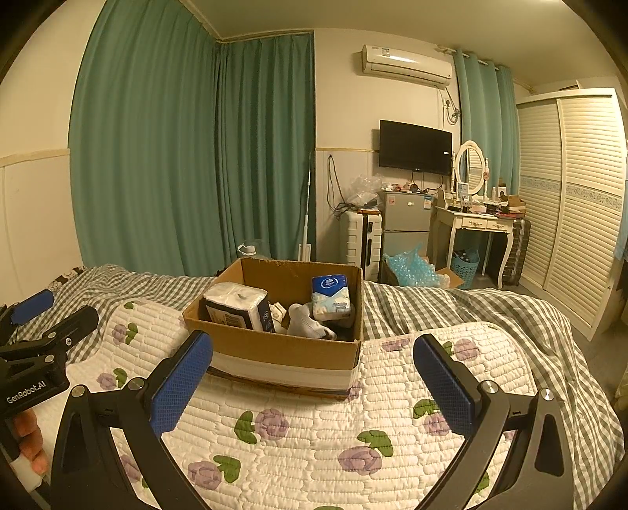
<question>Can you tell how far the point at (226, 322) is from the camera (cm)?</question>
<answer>28.8</answer>
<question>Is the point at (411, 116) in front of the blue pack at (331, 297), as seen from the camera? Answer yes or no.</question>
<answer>no</answer>
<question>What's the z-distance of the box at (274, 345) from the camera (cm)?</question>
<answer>25.0</answer>
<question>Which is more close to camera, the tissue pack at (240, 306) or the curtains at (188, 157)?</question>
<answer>tissue pack</answer>
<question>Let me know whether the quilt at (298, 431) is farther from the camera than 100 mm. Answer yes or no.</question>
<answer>yes</answer>
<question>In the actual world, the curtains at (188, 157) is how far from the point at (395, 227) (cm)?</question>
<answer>165.6</answer>
